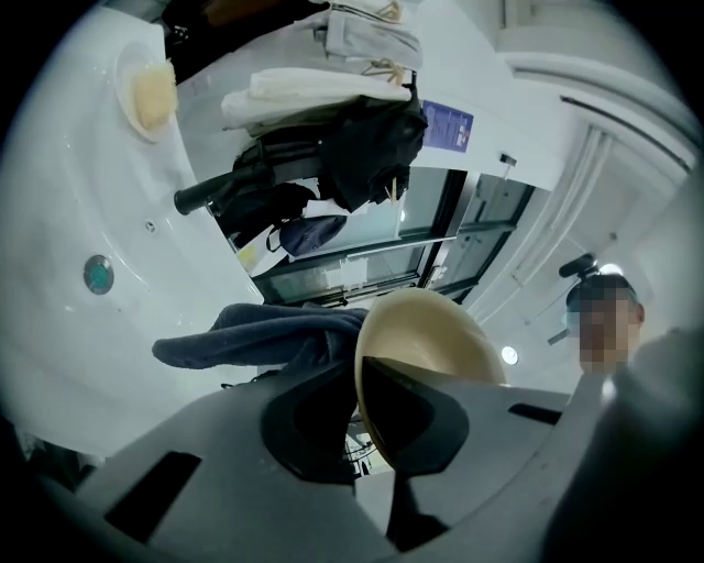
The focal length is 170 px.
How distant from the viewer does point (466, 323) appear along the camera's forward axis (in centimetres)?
12.6

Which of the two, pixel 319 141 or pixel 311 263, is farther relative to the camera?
pixel 311 263

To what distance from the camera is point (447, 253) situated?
225.3 centimetres

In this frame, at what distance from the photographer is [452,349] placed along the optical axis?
0.13 m

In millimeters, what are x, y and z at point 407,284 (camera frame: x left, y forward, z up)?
(-833, 2624, -93)

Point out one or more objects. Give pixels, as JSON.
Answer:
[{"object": "cloth", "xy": [265, 335]}]

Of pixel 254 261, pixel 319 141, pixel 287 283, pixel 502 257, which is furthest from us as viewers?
pixel 502 257

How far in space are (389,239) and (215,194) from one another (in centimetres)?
188.4

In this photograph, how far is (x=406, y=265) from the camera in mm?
2368

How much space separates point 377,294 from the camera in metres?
2.59

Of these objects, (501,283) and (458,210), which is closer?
(458,210)

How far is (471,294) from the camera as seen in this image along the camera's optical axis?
393.8cm

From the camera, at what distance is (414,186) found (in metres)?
1.52

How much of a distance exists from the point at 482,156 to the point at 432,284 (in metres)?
2.12

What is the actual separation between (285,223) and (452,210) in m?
1.83

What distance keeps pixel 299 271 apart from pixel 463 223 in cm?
238.9

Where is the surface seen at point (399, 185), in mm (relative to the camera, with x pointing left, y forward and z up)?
(-223, 771, 478)

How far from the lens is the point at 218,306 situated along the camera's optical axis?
0.943 feet
